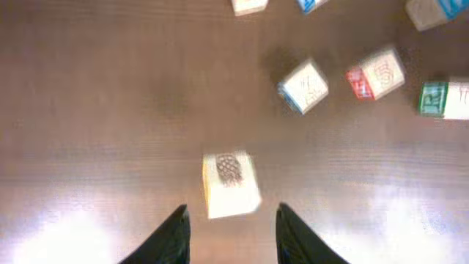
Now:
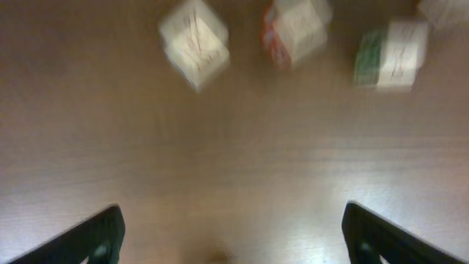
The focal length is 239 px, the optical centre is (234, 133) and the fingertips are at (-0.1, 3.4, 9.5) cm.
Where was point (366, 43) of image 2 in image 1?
[428, 89]
